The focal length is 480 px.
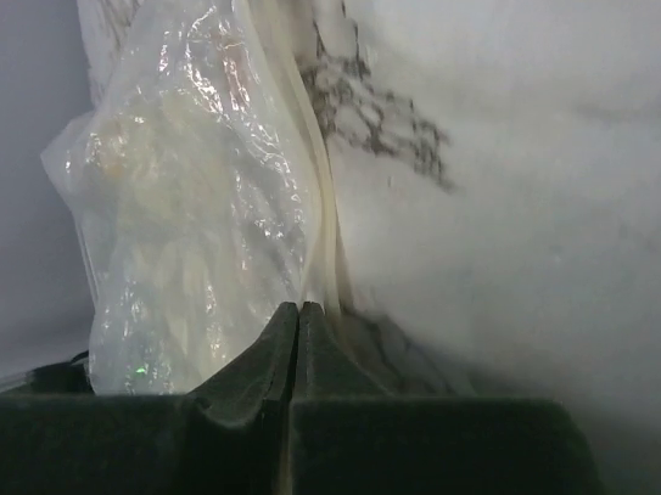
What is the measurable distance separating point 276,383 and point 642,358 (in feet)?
0.189

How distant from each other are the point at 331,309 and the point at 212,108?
0.089 meters

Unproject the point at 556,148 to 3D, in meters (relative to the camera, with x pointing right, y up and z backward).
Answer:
(0.036, 0.016, -0.077)

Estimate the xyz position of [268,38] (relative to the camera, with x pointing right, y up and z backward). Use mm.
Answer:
(-19, 65, -147)

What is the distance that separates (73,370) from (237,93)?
46.7 cm

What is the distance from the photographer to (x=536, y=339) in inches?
3.45

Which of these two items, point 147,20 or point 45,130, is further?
point 45,130

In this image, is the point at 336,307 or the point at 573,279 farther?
the point at 336,307

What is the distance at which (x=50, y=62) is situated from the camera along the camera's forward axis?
0.566 m

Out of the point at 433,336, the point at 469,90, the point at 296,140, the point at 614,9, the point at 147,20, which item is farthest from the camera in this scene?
the point at 147,20

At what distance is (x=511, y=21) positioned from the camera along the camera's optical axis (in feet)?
0.258

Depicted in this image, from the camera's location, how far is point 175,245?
0.223m

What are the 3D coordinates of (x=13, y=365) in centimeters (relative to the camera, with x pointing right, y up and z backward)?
(-54.7, -20.4, -80.7)

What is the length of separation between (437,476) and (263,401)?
47mm

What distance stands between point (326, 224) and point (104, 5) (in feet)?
1.145

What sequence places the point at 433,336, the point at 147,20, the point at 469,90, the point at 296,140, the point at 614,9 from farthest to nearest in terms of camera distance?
the point at 147,20, the point at 296,140, the point at 433,336, the point at 469,90, the point at 614,9

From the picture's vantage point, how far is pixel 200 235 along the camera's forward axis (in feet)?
0.673

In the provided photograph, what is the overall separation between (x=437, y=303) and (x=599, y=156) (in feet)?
0.159

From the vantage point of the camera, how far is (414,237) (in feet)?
0.364

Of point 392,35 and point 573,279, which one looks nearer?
point 573,279

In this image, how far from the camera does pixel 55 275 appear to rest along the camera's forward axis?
0.744 m

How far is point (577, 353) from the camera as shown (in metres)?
0.081

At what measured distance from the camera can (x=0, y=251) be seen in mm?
676
